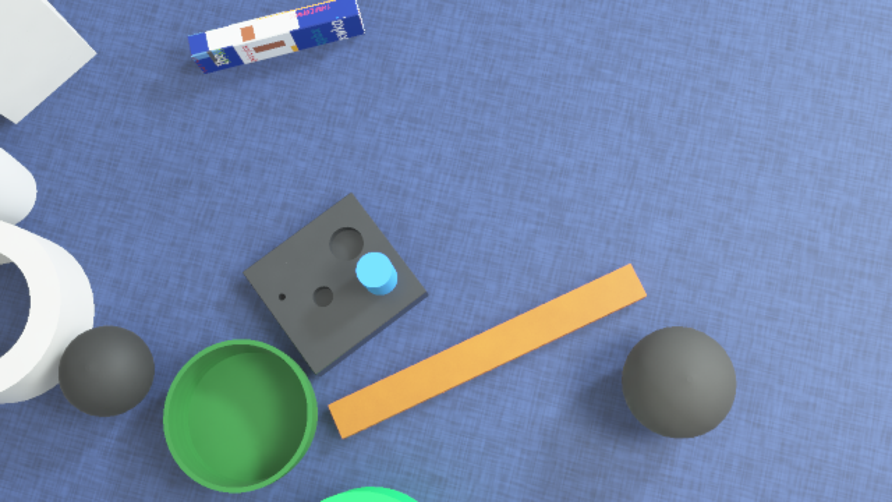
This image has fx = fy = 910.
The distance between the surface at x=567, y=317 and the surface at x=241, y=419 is 219 millimeters.
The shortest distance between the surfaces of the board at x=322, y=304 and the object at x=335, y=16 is 114 millimeters.
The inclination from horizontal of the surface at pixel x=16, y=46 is 90 degrees.
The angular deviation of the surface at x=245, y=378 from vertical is 90 degrees.
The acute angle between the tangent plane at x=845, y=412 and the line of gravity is 90 degrees.
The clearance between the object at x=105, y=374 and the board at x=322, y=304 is 74 millimeters.
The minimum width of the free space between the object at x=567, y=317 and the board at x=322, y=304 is 20 millimeters.
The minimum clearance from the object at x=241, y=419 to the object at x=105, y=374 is 15 millimeters.
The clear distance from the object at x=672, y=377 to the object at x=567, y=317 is 27 millimeters.
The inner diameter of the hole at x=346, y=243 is 22 millimeters.
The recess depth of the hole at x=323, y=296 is 9 millimeters.
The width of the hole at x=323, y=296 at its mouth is 13 millimeters.
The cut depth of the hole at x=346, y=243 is 9 millimeters.
